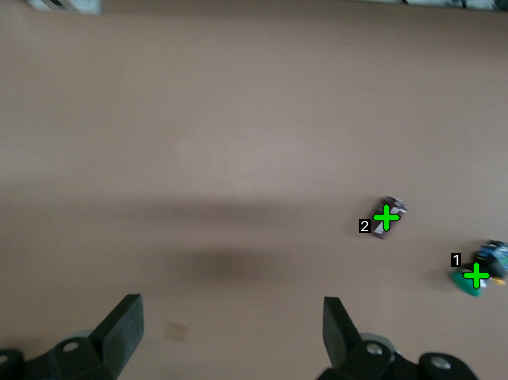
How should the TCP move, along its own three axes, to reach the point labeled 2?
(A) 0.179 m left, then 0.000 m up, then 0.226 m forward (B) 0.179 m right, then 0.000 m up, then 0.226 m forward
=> B
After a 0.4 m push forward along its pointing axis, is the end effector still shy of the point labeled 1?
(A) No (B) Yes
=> A
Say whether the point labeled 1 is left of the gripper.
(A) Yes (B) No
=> B
